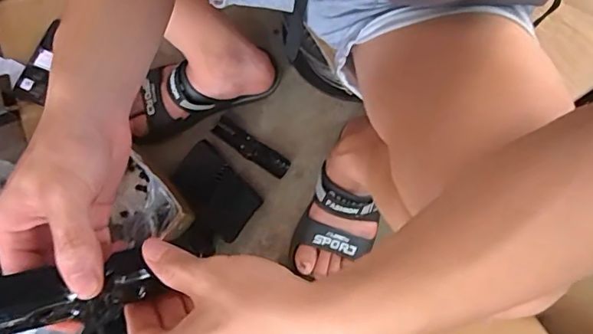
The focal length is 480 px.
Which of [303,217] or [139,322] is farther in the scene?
[303,217]

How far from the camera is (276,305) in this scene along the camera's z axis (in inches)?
8.75

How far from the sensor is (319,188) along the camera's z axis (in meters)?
0.663

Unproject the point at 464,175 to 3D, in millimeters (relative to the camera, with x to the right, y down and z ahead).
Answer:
(93, 5, 269)

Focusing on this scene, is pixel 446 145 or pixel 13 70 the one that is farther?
pixel 13 70

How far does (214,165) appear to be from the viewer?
2.353 ft

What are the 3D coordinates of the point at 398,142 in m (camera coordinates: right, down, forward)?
(0.080, -0.019, 0.377)

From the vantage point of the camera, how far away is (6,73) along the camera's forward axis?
2.541ft

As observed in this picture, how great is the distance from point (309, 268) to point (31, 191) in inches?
17.64

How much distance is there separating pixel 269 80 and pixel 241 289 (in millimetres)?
510

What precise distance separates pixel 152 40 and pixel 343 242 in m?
0.397

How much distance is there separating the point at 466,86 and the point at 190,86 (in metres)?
0.433

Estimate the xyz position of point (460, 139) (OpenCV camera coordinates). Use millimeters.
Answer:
(102, -17, 300)

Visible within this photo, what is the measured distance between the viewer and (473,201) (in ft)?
0.799

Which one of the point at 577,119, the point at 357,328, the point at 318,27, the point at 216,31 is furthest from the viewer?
the point at 216,31

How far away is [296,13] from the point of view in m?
0.557

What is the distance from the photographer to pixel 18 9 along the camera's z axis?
0.782 meters

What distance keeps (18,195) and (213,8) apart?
1.304 feet

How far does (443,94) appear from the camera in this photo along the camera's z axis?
1.137 ft

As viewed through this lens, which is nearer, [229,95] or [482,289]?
[482,289]

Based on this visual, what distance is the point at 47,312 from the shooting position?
11.07 inches

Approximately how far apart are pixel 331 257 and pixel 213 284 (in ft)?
1.479

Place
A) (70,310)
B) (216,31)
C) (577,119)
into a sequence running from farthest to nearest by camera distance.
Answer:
(216,31), (70,310), (577,119)
